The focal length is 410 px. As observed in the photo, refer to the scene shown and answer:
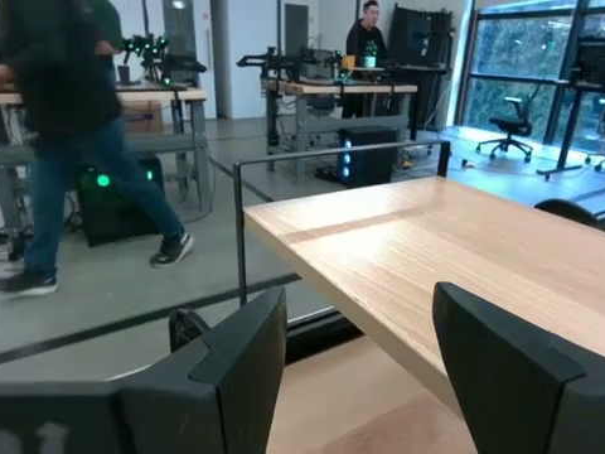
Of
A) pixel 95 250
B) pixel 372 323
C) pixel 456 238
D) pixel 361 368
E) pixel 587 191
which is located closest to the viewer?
pixel 372 323

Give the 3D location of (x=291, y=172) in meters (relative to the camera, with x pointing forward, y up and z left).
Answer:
(3.553, 0.474, 0.088)

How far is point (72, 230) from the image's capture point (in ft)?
8.920

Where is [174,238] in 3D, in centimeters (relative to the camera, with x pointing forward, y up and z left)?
(238.1, -6.9, 73.3)

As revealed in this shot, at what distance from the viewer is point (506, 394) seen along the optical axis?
69 mm

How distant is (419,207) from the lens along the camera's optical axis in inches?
11.56

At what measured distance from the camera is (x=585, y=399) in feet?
0.168

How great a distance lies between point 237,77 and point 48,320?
3.660 meters

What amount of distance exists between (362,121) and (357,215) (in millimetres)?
3186

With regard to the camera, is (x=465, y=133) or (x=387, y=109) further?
(x=465, y=133)

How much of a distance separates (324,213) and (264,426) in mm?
203

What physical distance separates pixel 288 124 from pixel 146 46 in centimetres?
135.7

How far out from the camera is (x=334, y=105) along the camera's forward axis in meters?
3.489

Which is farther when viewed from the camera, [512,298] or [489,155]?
[489,155]

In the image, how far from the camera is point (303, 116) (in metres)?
3.122

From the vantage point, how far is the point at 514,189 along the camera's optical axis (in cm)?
328.7

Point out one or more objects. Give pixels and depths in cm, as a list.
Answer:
- table [169,95]: 226.7 cm

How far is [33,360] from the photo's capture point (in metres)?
1.625
